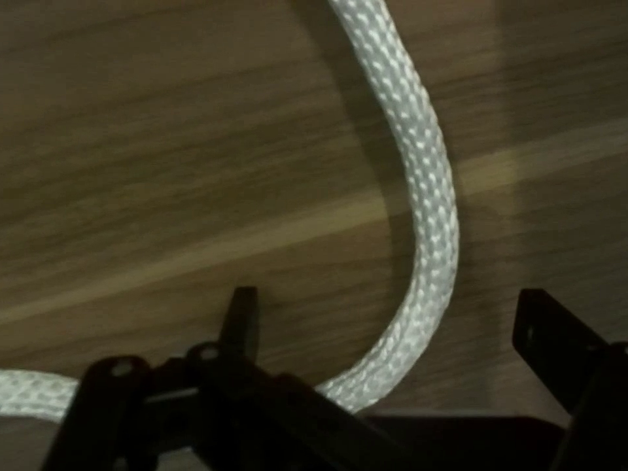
camera-to-pixel [22, 49] distance:
13.2 cm
nearest to cam (pixel [159, 161]|pixel [528, 218]):
pixel [159, 161]
estimated 3D distance, pixel [159, 161] to pixel [235, 271]:
4.2 cm
distance between pixel [69, 207] and pixel [460, 280]:
13.1 cm
distance between pixel [22, 49] and pixel [528, 218]:
16.7 cm
pixel [345, 247] distance to camera:
16.0 cm
pixel [69, 207] depth estimate:
14.3 cm
